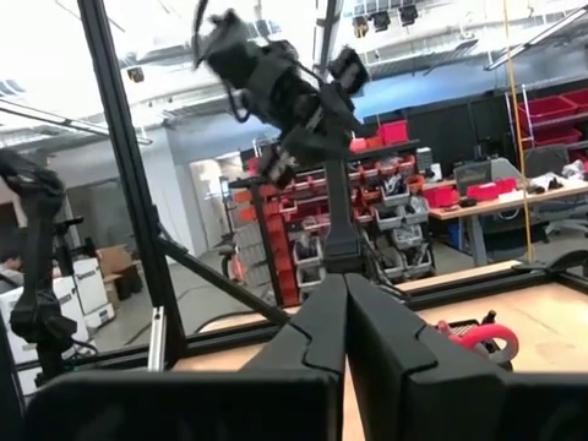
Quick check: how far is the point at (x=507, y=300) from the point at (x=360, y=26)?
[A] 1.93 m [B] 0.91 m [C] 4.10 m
C
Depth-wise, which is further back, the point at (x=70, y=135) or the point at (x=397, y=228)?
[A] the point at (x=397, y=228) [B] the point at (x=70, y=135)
B
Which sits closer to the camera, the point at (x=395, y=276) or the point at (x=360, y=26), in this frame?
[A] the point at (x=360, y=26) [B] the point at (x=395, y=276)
B
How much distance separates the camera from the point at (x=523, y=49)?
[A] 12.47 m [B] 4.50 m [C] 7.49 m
B
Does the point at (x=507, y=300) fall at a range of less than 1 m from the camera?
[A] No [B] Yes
B
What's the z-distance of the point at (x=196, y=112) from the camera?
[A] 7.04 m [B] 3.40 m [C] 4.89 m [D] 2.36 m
C
